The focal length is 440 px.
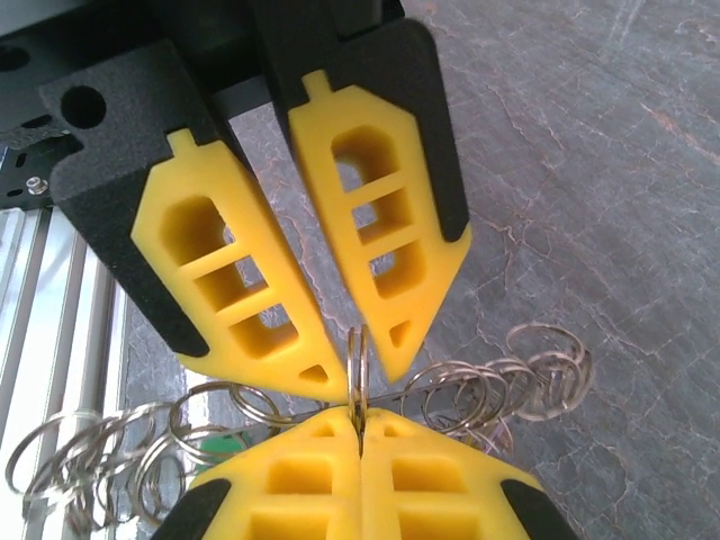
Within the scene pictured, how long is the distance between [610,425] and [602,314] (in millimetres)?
62

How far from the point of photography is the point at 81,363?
0.25 m

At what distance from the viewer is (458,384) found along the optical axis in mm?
226

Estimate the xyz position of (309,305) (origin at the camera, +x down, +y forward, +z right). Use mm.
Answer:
(7, 84, -10)

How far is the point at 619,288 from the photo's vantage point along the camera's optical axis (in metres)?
0.26

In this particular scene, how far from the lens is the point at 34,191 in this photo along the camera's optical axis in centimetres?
31.5

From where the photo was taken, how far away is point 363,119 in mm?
74

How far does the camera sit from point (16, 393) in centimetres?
24.7

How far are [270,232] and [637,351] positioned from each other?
0.764ft

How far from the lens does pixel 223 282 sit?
85 millimetres

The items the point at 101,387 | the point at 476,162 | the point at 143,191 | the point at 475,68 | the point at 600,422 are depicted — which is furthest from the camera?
the point at 475,68

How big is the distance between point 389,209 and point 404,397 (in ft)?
0.50

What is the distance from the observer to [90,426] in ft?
0.74

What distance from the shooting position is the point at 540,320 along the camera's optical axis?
0.816 ft

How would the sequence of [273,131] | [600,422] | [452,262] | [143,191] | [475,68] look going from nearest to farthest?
[143,191] < [452,262] < [600,422] < [273,131] < [475,68]

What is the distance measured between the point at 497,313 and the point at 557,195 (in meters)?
0.10

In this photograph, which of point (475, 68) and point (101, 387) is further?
point (475, 68)

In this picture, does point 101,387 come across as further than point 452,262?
Yes

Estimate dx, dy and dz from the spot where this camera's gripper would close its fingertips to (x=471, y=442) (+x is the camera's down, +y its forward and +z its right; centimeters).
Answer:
(5.1, 12.2, 5.2)

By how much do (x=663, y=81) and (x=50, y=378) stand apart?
482 millimetres

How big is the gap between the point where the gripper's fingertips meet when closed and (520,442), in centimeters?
15.2

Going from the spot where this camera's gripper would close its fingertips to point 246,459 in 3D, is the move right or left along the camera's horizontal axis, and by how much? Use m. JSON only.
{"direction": "left", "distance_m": 0.019}

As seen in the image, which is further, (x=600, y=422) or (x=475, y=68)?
(x=475, y=68)

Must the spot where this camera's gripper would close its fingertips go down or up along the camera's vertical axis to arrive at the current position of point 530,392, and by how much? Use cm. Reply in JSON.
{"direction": "down", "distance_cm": 2.9}

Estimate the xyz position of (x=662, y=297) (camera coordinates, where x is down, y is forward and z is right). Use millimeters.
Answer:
(18, 251, 171)

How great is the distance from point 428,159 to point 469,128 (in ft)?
0.91

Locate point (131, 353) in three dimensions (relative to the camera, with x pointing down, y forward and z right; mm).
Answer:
(51, 254, -136)
